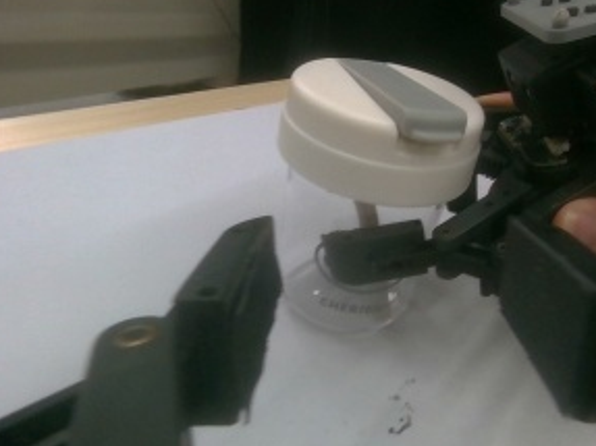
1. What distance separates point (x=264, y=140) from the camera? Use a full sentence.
Point (x=264, y=140) appears at a camera distance of 39.2 cm.
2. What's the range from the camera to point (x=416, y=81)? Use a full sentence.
Along the camera's viewing axis, point (x=416, y=81) is 18.4 cm out.
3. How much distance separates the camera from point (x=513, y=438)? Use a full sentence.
The estimated depth of point (x=513, y=438) from the camera is 18.5 cm.
